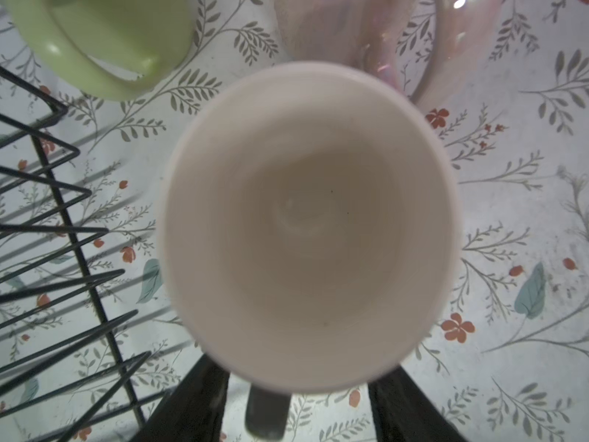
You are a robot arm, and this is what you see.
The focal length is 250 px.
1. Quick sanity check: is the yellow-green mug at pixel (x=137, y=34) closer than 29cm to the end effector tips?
Yes
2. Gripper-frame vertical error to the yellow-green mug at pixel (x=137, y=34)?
Up: 11.0cm
